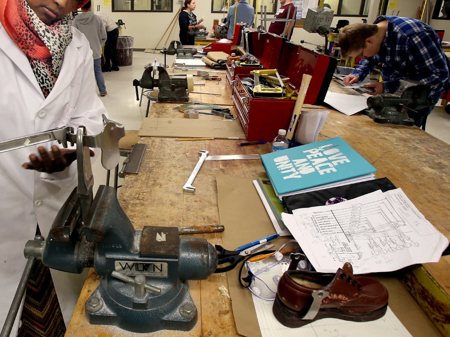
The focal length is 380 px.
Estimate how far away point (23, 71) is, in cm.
101.3
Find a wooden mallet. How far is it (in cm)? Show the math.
Pixel: (298, 105)
Edge pixels: (289, 139), (307, 75)
Size in pixels = sqrt((307 - 289)^2 + (139 - 75)^2) = 66 px
Physical size ≈ 24.6 cm
Depth = focal length * physical size / size in pixels = 380 * 24.6 / 66 = 141.6 cm
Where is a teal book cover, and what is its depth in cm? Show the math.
Pixel: (315, 166)
Edge pixels: (266, 171), (371, 164)
Size in pixels = sqrt((371 - 266)^2 + (171 - 164)^2) = 105 px
Physical size ≈ 31.7 cm
Depth = focal length * physical size / size in pixels = 380 * 31.7 / 105 = 114.7 cm
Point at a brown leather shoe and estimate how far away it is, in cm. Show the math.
Pixel: (328, 296)
Edge pixels: (275, 298), (386, 295)
Size in pixels = sqrt((386 - 275)^2 + (298 - 295)^2) = 111 px
Physical size ≈ 23.6 cm
Depth = focal length * physical size / size in pixels = 380 * 23.6 / 111 = 80.8 cm
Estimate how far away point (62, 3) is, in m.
1.022
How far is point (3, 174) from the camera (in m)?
1.005
